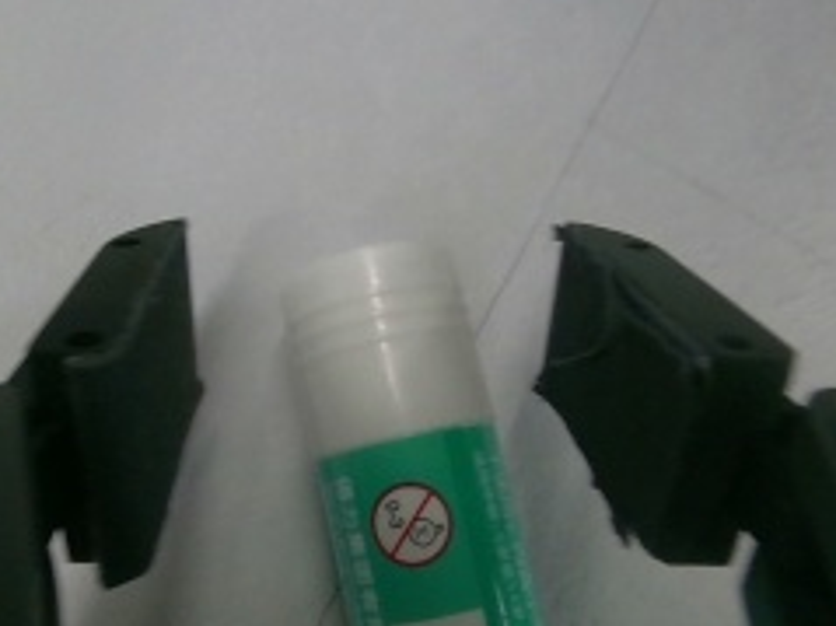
1. How much is the width of the white cap located at (376, 309), in m? Round it. Number only.
0.02
